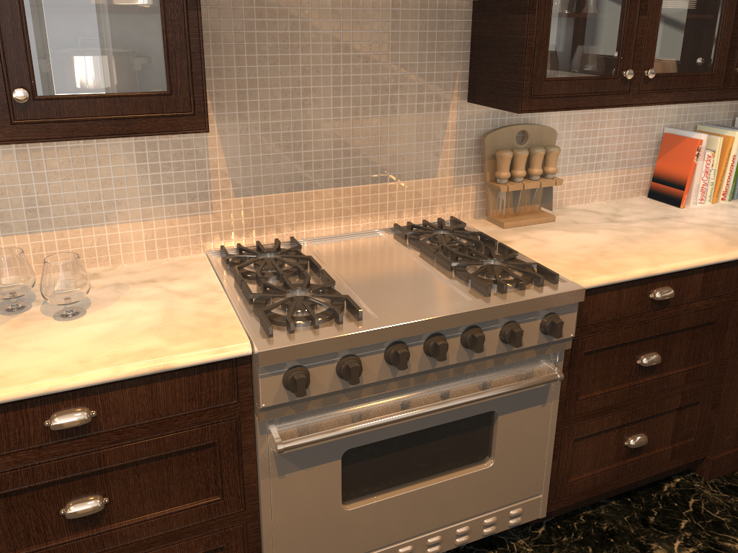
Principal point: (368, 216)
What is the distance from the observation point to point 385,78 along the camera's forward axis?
2.06 metres

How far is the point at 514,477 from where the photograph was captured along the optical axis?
1915 mm

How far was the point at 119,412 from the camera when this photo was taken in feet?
4.53

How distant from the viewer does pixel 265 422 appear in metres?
1.51

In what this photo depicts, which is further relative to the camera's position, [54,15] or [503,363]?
[503,363]

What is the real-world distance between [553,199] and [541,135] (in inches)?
12.0

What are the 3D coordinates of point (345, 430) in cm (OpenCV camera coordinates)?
(-6, 52, 156)

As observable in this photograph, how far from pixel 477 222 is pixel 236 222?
0.87m

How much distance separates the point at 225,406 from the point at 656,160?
2033 mm

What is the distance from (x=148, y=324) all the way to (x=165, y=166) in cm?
53

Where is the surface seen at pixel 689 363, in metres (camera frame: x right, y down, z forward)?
(1.08, 0.49, 2.14)

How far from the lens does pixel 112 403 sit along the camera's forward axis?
137 cm

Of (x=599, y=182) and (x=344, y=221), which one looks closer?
(x=344, y=221)

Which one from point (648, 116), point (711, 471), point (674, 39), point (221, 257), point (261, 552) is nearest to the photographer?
point (261, 552)

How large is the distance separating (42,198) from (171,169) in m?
0.35

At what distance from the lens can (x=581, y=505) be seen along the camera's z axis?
220 centimetres

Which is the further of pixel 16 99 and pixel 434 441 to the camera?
pixel 434 441

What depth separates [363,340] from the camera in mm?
1493

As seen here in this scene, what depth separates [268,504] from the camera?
5.19ft

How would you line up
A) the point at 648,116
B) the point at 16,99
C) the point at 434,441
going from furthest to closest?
the point at 648,116 > the point at 434,441 > the point at 16,99

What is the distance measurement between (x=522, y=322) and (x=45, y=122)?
1.28 metres

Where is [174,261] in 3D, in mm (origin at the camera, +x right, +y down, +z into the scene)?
(-585, 137, 1916)

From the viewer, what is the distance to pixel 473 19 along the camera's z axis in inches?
83.1
